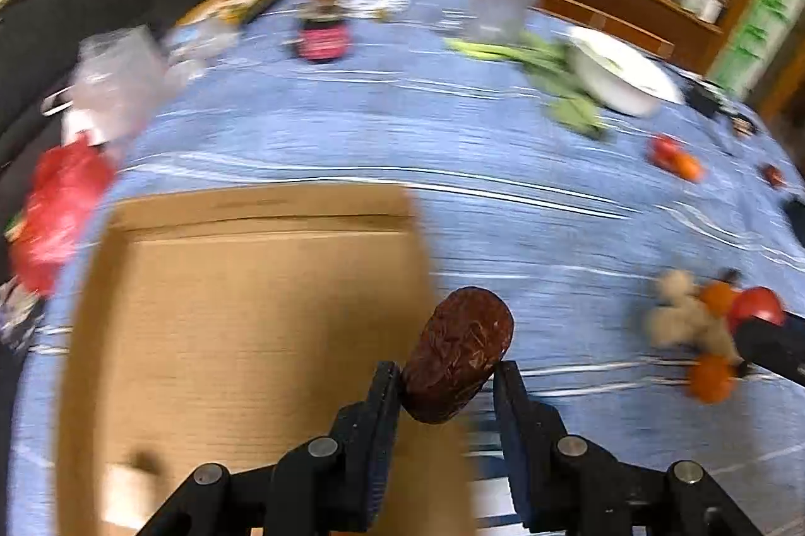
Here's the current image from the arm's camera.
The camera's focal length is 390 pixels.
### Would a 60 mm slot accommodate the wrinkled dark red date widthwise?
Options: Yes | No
Yes

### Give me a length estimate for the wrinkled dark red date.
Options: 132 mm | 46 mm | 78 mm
46 mm

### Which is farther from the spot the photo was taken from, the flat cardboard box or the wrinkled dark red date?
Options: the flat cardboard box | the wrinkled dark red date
the flat cardboard box

